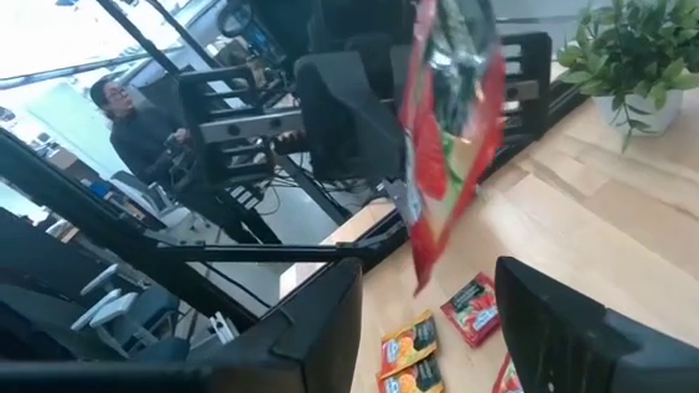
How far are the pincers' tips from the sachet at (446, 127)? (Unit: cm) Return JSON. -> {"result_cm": 4.4}
